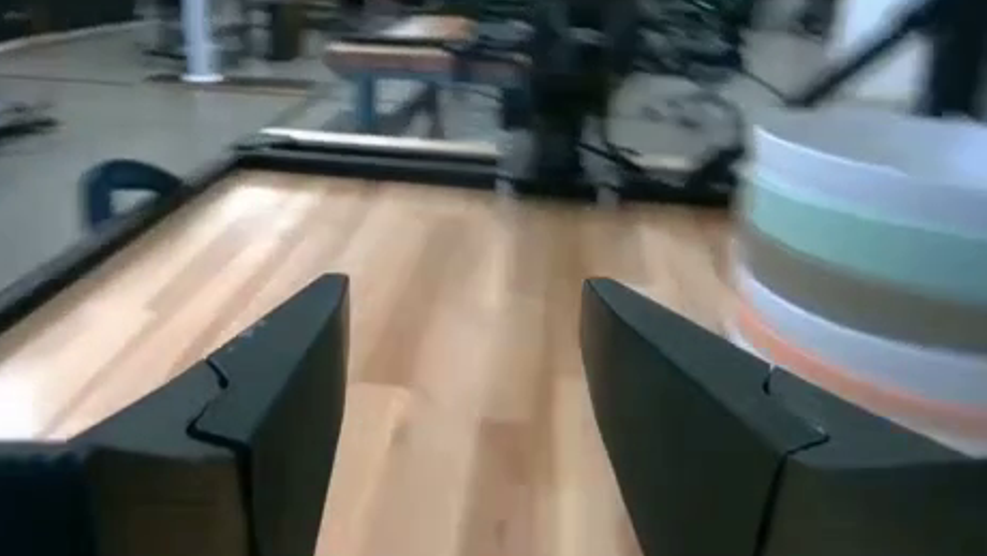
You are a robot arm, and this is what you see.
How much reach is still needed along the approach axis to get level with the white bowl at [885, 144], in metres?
Around 0.237m
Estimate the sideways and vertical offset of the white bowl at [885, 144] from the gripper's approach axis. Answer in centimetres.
22.5cm to the right, 4.1cm down
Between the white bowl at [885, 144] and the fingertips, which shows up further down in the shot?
The fingertips
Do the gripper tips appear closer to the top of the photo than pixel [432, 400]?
Yes
